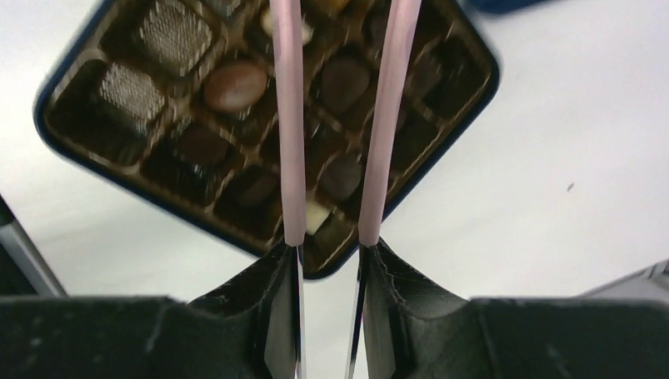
camera to the dark blue box at <82, 149> distance pls
[1] 59 cm
[2] 31 cm
[3] 17 cm
[4] 9 cm
=> 3
Which is closest to the camera between the spot at pixel <127, 254> and the spot at pixel <276, 249>?
[1] the spot at pixel <276, 249>
[2] the spot at pixel <127, 254>
=> 1
how far away is the spot at pixel <187, 98> from the dark blue box at <82, 149>
[1] 6 cm
[2] 10 cm
=> 1
In terms of distance from the camera, by what margin does the spot at pixel <177, 221> exceed the spot at pixel <187, 98>?
[1] 5 cm
[2] 8 cm
=> 1
Could you check if the spot at pixel <546, 11> is closer to the camera than 35 cm?
[1] No
[2] Yes
=> 2
Where along the depth axis is the spot at pixel <434, 246>, counting from the camera?
[1] 67 cm
[2] 132 cm
[3] 17 cm
[4] 34 cm
=> 4
